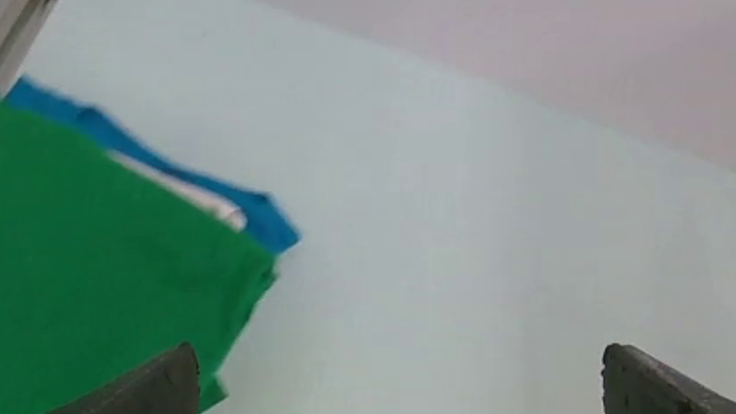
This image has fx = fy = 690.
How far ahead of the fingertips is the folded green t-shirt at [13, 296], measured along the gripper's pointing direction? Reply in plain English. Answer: Depth-wise, along the approach, the folded green t-shirt at [13, 296] lies in front of the fingers by 15.9 cm.
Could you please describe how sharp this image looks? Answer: Slightly blurry and soft
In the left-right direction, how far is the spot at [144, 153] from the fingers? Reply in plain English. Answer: The sideways correction needed to align the end effector with the spot at [144, 153] is 19.1 cm left.
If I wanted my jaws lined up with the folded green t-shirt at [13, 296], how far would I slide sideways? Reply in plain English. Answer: The TCP must translate sideways to align with the folded green t-shirt at [13, 296], by 21.8 cm left.
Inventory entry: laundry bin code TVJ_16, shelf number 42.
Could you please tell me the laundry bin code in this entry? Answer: The laundry bin code is TVJ_16.
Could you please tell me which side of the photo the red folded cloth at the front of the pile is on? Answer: It's on the left, but it's green.
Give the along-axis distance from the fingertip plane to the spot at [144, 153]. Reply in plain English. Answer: The forward distance from the fingertips along the approach axis to the spot at [144, 153] is 31.8 cm.
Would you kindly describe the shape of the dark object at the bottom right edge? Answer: It is a wedge-like shape with a blunt, rounded tip.
